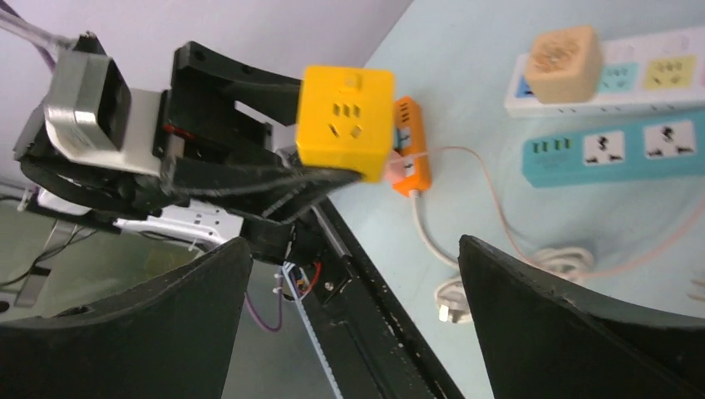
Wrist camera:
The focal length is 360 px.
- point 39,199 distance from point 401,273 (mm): 483
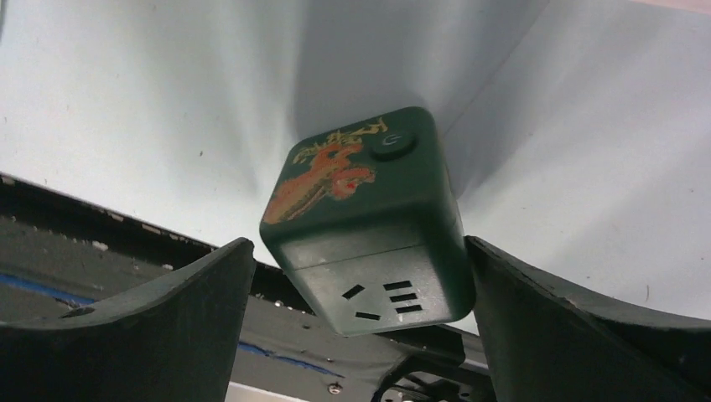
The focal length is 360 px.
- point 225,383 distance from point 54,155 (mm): 130
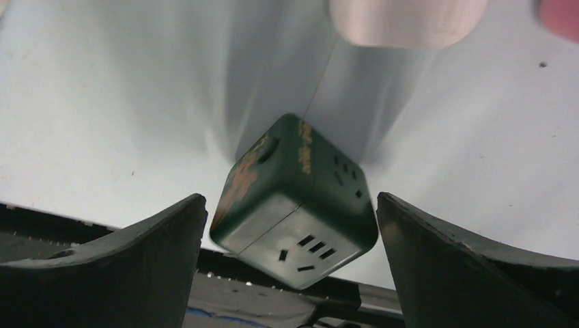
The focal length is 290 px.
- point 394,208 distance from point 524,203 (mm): 118
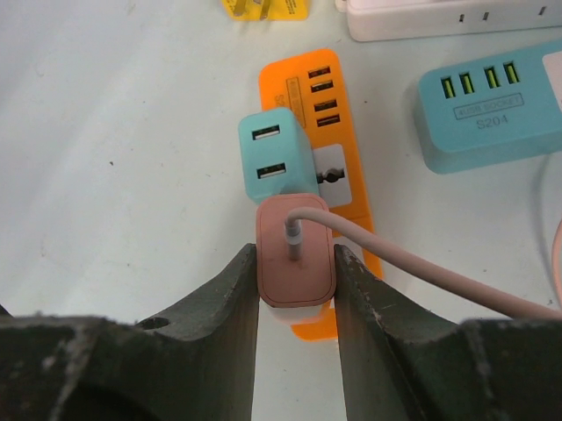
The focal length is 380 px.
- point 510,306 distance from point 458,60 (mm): 194
